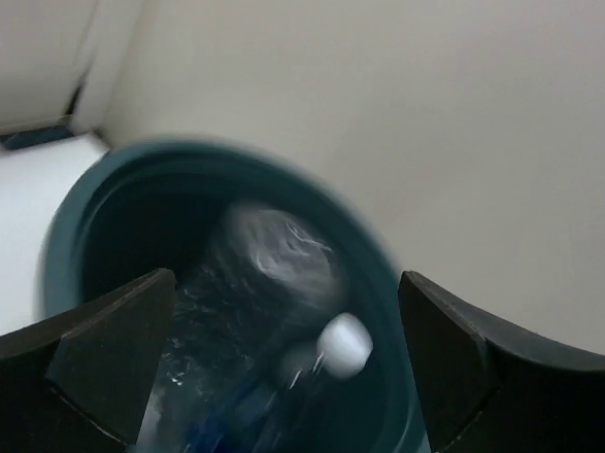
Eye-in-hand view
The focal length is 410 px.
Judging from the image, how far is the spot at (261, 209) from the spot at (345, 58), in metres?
0.22 m

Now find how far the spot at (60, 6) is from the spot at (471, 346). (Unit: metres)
~0.51 m

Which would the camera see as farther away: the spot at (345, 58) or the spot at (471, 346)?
It's the spot at (345, 58).

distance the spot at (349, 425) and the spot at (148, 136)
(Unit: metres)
Approximately 0.47 m.

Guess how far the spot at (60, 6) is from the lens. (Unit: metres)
0.42 m, roughly.

